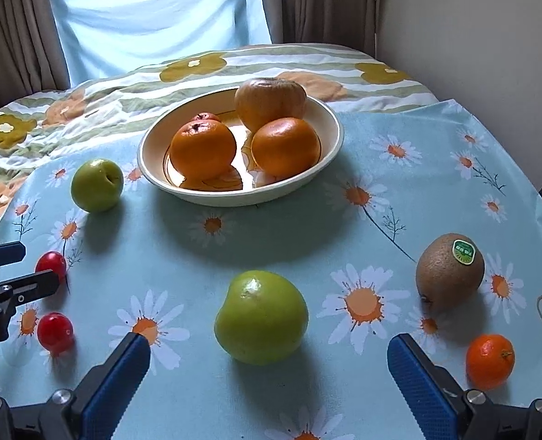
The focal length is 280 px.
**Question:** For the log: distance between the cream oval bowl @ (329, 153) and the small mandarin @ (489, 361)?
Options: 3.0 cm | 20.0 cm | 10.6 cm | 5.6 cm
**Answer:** 20.0 cm

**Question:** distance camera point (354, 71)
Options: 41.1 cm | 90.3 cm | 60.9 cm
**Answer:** 90.3 cm

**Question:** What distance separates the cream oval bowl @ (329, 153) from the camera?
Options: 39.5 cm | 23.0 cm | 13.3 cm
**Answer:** 23.0 cm

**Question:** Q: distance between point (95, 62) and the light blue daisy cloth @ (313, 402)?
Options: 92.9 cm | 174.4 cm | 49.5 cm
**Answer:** 174.4 cm

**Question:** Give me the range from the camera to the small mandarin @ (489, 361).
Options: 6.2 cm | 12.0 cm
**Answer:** 12.0 cm

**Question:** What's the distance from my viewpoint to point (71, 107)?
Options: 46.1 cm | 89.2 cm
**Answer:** 89.2 cm

